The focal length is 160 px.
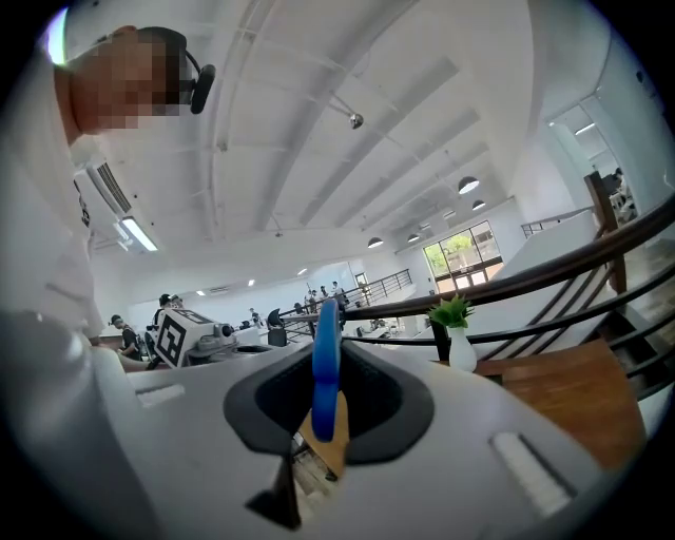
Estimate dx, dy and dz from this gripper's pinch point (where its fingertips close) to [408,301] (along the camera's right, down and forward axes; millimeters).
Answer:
(414, 130, 708)

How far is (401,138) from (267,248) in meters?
4.795

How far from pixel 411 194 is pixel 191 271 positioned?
7.473 m

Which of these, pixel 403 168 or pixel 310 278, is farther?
pixel 310 278

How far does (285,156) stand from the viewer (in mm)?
2644

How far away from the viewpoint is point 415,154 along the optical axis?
332.7 centimetres

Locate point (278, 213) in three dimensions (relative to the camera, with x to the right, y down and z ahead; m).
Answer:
(-1.598, -1.571, 4.389)

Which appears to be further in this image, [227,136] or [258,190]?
[258,190]

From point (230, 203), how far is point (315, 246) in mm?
3108

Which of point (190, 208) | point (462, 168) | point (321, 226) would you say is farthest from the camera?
point (321, 226)

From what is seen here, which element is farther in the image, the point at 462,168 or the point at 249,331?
the point at 462,168

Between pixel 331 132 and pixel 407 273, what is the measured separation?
5.737 metres

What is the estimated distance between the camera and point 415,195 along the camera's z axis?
15.650 ft

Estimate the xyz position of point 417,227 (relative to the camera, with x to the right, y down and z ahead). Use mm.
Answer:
(3468, -1680, 6125)

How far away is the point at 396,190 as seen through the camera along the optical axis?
455.9 centimetres

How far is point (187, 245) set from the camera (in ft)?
12.097

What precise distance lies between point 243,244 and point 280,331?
13.256 ft

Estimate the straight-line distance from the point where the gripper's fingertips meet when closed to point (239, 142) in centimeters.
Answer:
312.3

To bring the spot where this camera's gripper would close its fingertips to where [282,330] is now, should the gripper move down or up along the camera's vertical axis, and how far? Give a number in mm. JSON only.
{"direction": "down", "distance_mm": 634}

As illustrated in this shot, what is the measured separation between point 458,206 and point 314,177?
16.728 feet

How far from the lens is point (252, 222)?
426.2cm

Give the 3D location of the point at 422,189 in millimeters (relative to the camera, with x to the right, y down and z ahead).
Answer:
(2893, -2562, 4539)

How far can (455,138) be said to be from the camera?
2.638 m

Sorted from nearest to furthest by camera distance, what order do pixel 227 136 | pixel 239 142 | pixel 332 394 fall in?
pixel 332 394
pixel 227 136
pixel 239 142

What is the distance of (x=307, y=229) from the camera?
5627 mm

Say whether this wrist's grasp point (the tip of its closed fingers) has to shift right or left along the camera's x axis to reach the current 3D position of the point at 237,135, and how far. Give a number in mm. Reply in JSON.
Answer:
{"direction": "left", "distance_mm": 1459}

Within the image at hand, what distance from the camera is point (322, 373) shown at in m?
0.076
